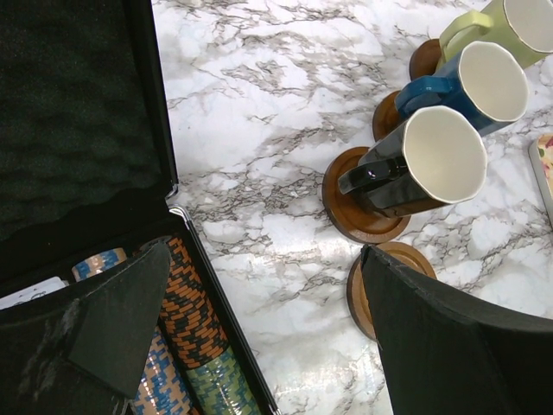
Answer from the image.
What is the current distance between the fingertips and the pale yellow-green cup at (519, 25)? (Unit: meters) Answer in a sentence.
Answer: The pale yellow-green cup at (519, 25) lies roughly 0.380 meters from the fingertips.
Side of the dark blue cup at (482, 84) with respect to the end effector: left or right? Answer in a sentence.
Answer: To center on the dark blue cup at (482, 84), the arm must translate right.
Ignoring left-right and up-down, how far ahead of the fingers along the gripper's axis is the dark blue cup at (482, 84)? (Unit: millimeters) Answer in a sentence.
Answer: Ignoring sideways offset, the dark blue cup at (482, 84) is ahead of the fingertips along the approach axis by 211 millimeters.
